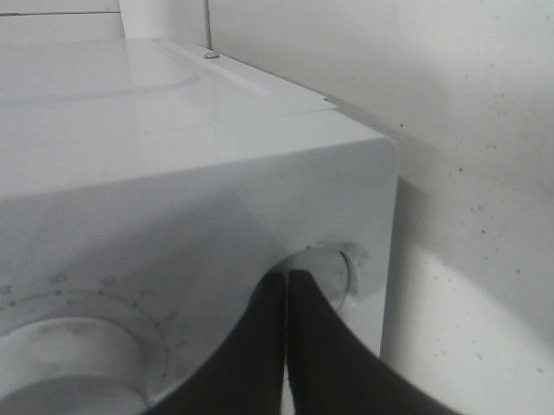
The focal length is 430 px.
spatial distance the spot at pixel column 362, row 238 to the round button at column 337, row 264 - 10 millimetres.
the round button at column 337, row 264 z distance from camera - 120 millimetres.
the spot at pixel column 495, row 362 depth estimate - 121 millimetres.
camera distance difference the spot at pixel column 299, row 22 vs the spot at pixel column 362, row 238 - 72 millimetres.
